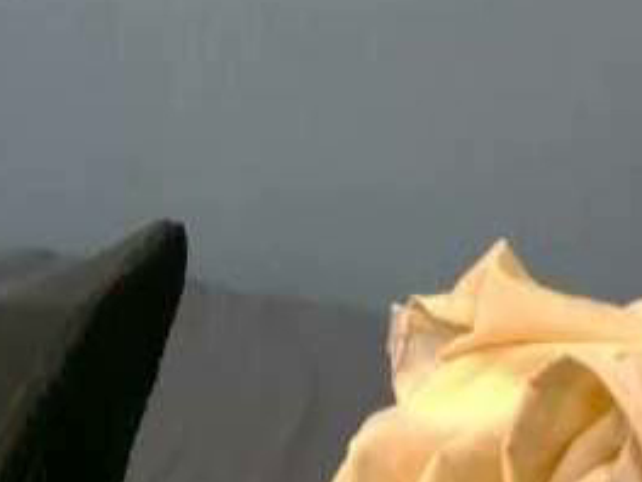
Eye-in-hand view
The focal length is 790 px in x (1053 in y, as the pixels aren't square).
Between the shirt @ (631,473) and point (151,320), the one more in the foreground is point (151,320).
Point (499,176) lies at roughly 72.0 centimeters from the camera.
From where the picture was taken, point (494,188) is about 72.4 centimeters away.
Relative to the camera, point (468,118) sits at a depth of 72.0 centimeters.
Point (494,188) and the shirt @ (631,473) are 39.9 centimeters apart.
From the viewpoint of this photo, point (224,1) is 76.9 centimeters away.
